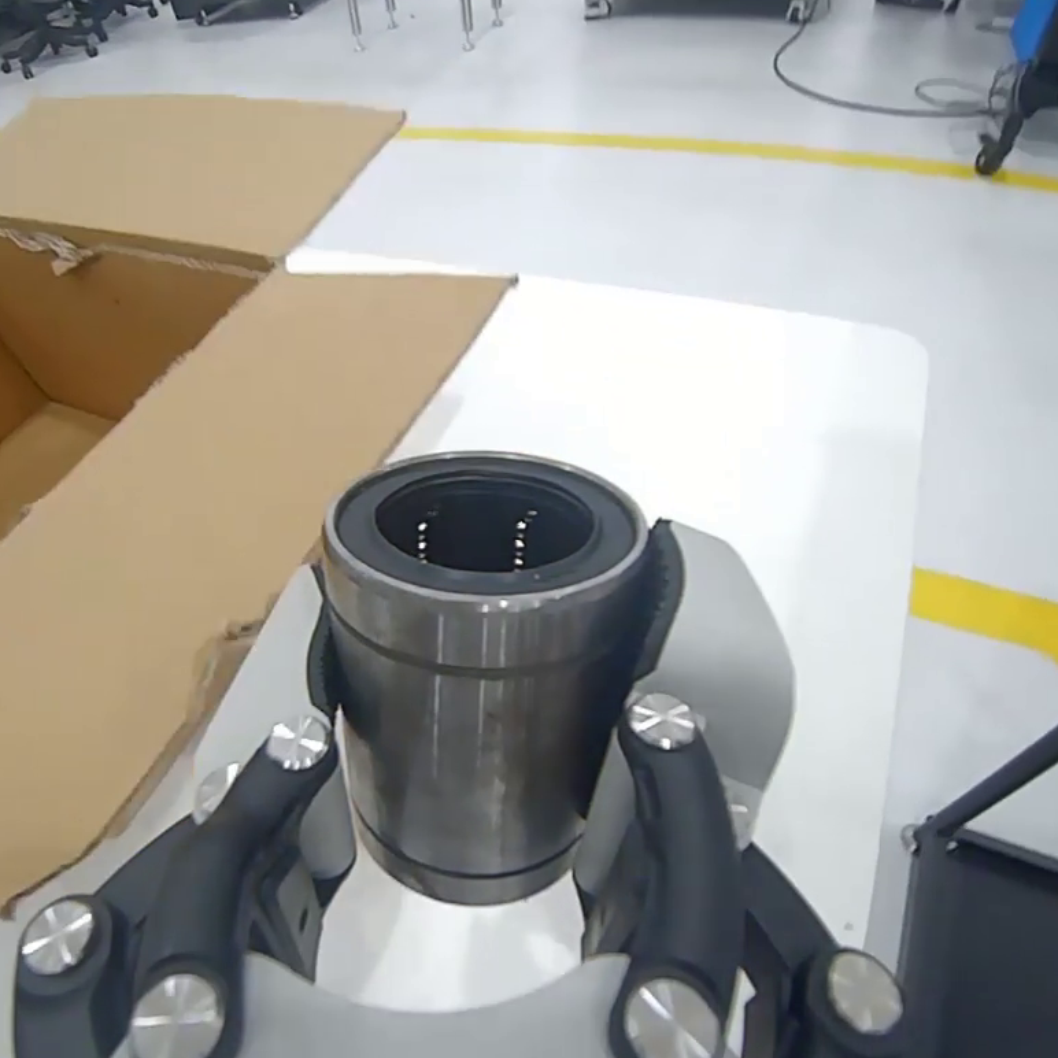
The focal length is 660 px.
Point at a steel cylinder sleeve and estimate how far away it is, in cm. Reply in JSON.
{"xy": [485, 588], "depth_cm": 8.8}
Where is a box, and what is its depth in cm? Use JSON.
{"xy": [71, 373], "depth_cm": 45.2}
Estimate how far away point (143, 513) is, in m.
0.212
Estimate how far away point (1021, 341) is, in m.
1.288
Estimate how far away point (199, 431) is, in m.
0.226
